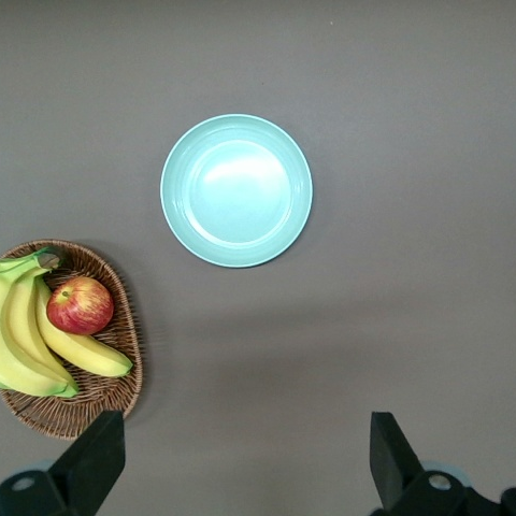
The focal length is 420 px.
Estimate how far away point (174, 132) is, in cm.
55.9
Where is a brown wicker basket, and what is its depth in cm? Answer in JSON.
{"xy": [60, 418], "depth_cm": 59.2}
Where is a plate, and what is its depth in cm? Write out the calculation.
Pixel: (237, 183)
Endpoints: (236, 114), (236, 267)
Span in pixels = 267 - 114 = 153 px
Physical span: about 19.9 cm
Depth = focal length * physical span / span in pixels = 420 * 19.9 / 153 = 54.6 cm
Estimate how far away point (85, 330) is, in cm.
53.4
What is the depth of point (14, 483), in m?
0.102
